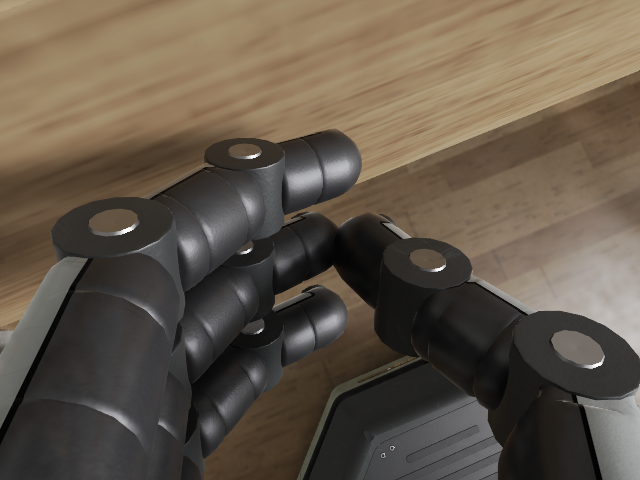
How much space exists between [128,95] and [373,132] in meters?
0.10

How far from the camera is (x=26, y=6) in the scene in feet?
0.22

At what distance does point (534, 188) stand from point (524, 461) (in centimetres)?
103.1

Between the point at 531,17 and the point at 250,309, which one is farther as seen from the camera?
the point at 531,17

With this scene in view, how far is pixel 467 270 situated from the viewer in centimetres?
11.0

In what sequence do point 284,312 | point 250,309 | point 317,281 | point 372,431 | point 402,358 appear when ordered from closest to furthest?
point 250,309 → point 284,312 → point 372,431 → point 402,358 → point 317,281

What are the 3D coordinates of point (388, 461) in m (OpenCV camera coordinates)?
(0.092, 0.298, 0.698)

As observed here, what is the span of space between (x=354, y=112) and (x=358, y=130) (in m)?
0.02

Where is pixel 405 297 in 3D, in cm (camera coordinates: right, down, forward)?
(1.8, 1.2, 10.7)

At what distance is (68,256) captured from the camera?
0.235 ft

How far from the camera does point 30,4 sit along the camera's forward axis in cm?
6.7

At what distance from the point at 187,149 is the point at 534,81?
0.470 ft

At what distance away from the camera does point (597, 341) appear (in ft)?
0.30

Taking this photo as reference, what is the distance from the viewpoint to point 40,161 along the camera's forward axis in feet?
0.35

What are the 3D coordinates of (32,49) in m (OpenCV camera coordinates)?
(-0.041, -0.027, 0.074)

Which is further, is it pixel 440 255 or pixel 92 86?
pixel 440 255

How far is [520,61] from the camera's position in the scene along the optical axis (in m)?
0.17

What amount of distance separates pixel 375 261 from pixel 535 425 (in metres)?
0.05

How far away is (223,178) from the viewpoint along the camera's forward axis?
0.09 meters

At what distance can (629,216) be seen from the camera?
101.6cm

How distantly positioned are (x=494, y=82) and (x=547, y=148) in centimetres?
94.4

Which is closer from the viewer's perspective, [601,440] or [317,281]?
[601,440]

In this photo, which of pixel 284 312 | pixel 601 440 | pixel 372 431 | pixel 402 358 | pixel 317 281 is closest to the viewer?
pixel 601 440
